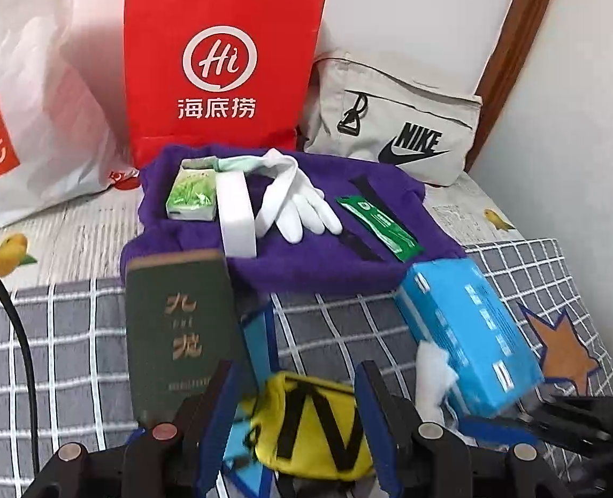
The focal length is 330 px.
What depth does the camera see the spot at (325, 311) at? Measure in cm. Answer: About 30.2 cm.
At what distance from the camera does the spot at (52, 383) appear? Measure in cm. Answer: About 18.5 cm.
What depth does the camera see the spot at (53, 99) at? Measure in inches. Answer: About 8.8 in.
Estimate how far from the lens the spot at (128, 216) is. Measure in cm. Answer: About 33.6 cm.
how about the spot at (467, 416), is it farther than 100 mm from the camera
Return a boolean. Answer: True
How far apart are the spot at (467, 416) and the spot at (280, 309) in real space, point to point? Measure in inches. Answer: About 7.1 in.
